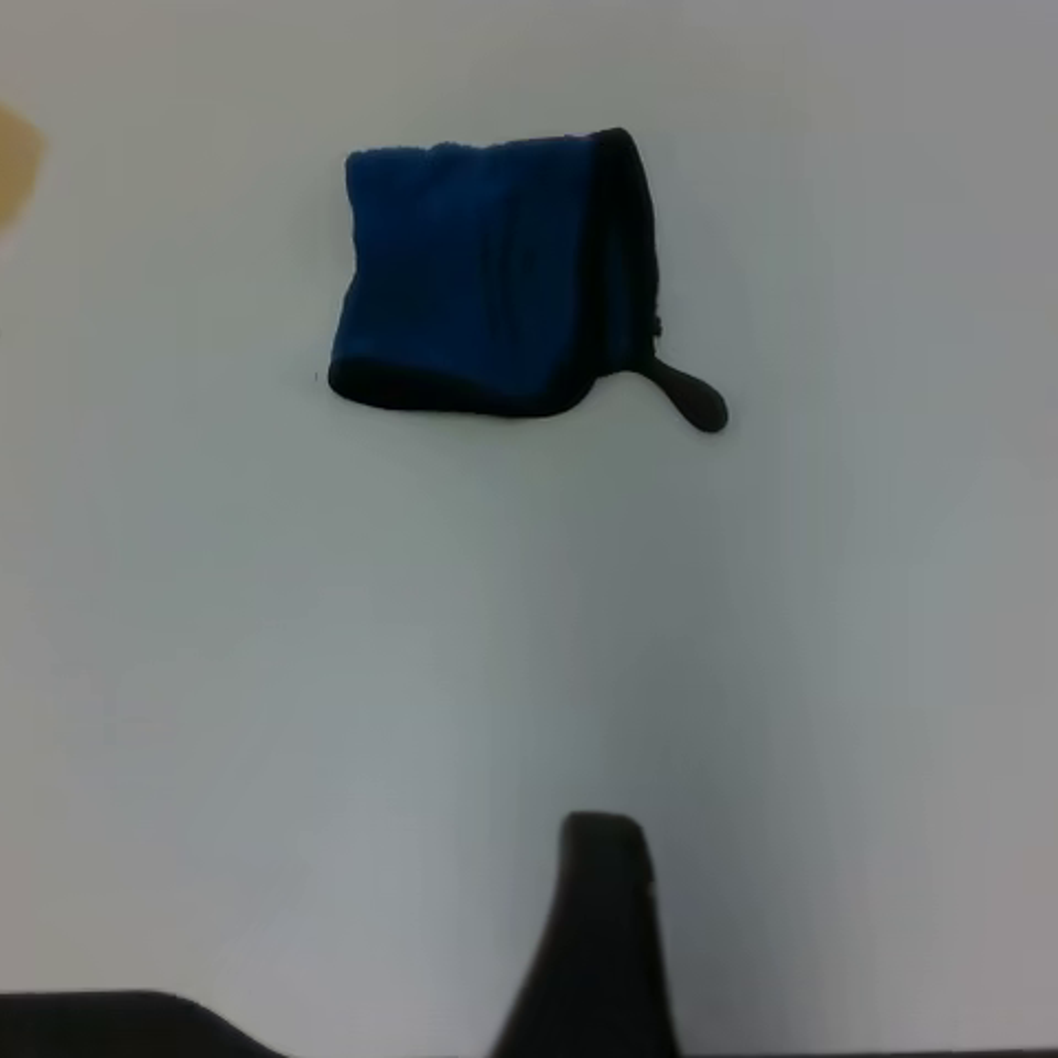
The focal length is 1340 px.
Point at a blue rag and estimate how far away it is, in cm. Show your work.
Pixel: (505, 287)
Opposite edges: (526, 415), (546, 138)
Size in the image = sqrt((546 - 526)^2 + (415 - 138)^2) = 278 px
True size: about 11.1 cm
Depth = focal length * true size / size in the image = 1340 * 11.1 / 278 = 53.5 cm
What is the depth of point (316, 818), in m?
0.477
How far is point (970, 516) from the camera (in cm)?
50.0
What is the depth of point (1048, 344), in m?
0.516
